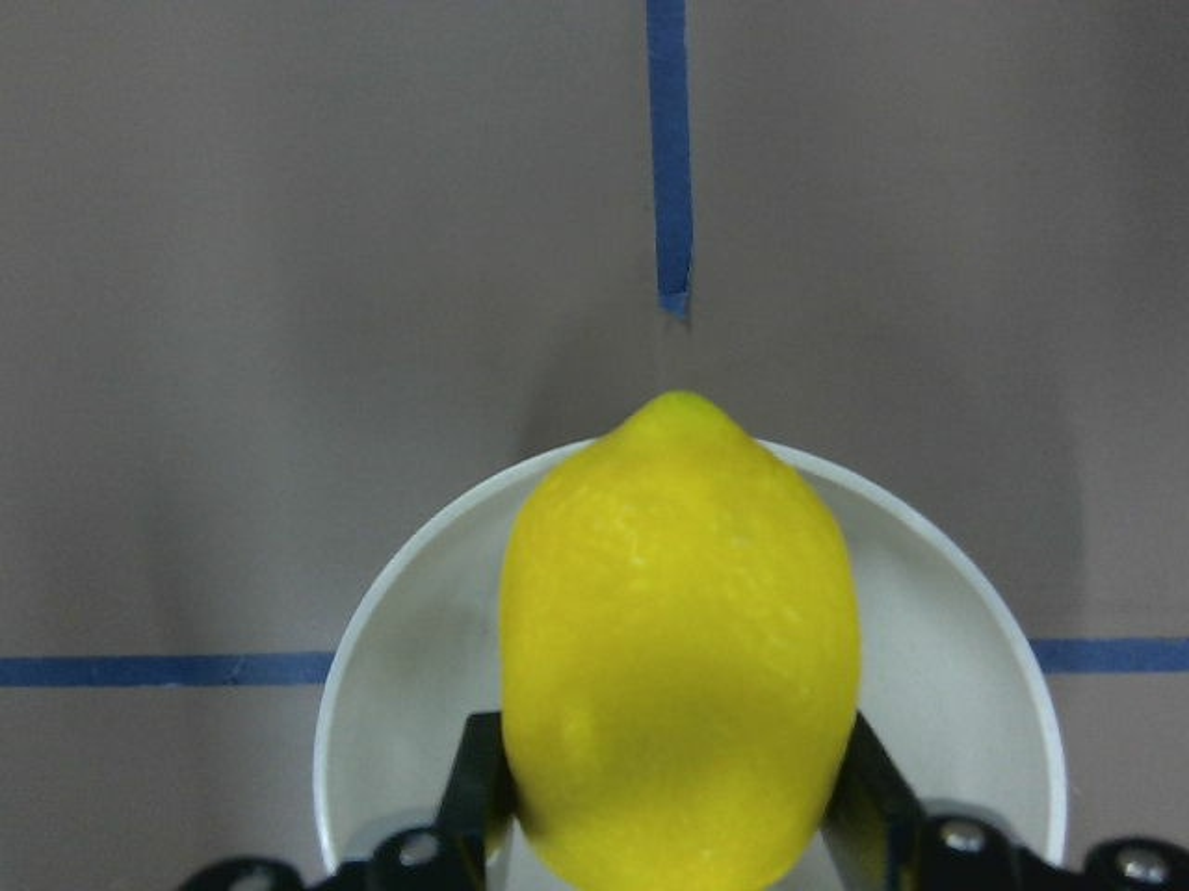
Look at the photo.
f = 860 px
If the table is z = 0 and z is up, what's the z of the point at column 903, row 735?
Approx. 29 mm

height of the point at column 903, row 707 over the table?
Approx. 29 mm

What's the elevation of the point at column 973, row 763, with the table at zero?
Approx. 48 mm

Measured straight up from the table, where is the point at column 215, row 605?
Approx. 0 mm

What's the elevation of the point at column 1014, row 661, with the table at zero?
Approx. 58 mm

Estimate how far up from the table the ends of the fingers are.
Approx. 83 mm

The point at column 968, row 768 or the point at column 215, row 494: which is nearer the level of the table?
The point at column 215, row 494

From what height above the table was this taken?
Approx. 234 mm

